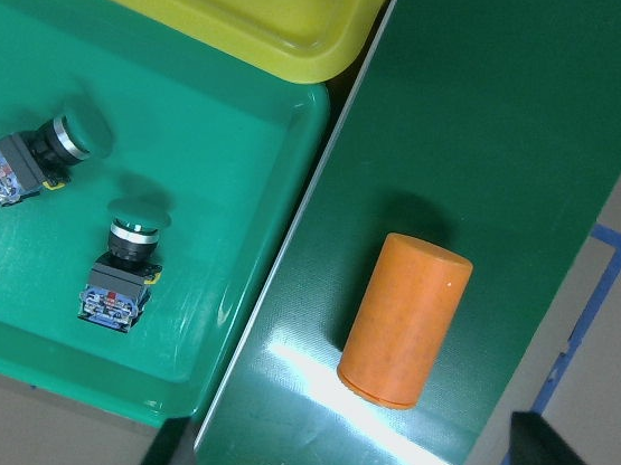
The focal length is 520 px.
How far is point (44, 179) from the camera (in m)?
0.306
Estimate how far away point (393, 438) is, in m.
0.302
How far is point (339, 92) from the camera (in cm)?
31.4
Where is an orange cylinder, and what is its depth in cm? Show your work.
Position in the image: (417, 283)
Edges: (360, 306), (443, 339)
Span in the image = sqrt((443 - 360)**2 + (339 - 306)**2) = 89 px
Physical span ~ 4.5 cm
Depth = focal length * physical span / span in the image = 520 * 4.5 / 89 = 26.3 cm
